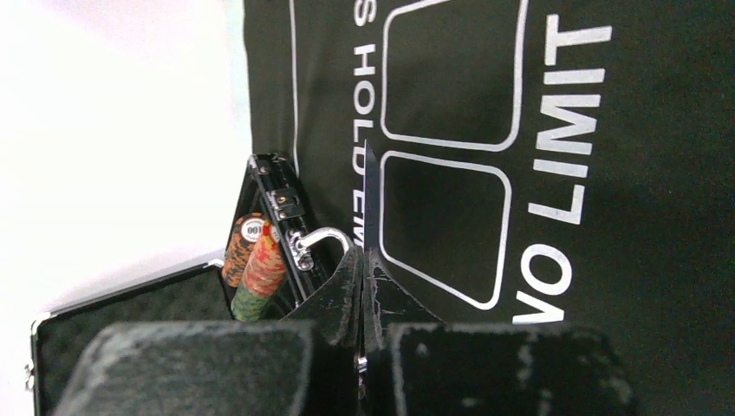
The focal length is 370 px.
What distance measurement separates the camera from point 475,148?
176mm

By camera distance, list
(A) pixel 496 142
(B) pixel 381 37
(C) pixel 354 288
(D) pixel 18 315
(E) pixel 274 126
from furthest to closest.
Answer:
(D) pixel 18 315
(E) pixel 274 126
(B) pixel 381 37
(A) pixel 496 142
(C) pixel 354 288

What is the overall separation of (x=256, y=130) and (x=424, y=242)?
0.900 feet

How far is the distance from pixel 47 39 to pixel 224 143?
19.5 cm

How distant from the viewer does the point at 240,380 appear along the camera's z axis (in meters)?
0.031

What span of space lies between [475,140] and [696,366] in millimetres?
114

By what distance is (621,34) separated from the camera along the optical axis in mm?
122

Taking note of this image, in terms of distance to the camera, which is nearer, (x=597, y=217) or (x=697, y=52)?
(x=697, y=52)

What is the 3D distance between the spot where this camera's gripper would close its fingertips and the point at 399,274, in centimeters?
9.5

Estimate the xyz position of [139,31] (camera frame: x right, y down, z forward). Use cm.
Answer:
(-25.5, -19.6, 40.8)

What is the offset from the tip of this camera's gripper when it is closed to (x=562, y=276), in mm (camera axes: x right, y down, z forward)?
(81, 10, 1)

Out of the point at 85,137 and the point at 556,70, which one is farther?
the point at 85,137

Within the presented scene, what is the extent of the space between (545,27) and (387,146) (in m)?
0.109

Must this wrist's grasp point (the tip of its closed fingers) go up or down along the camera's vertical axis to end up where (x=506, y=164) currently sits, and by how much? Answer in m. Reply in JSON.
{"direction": "up", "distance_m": 0.037}

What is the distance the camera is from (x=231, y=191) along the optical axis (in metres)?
0.510

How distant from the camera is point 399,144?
22.1 centimetres

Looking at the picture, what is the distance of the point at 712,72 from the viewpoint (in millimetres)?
105

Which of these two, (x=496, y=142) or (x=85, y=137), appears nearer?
(x=496, y=142)

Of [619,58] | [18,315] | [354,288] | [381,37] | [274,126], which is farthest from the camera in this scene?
[18,315]

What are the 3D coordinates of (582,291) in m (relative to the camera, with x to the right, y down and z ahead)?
(0.083, 0.032, 0.145)

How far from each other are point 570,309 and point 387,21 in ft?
0.581

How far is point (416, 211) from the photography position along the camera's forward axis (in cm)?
21.7

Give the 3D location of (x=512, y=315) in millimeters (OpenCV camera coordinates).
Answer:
(66, 49, 173)

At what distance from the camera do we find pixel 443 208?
0.199 metres

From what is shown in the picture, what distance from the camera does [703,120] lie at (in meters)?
0.108

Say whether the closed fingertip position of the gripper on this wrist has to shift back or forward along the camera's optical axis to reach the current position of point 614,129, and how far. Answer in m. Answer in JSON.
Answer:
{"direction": "back", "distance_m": 0.022}

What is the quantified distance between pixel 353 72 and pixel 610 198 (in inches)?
6.87
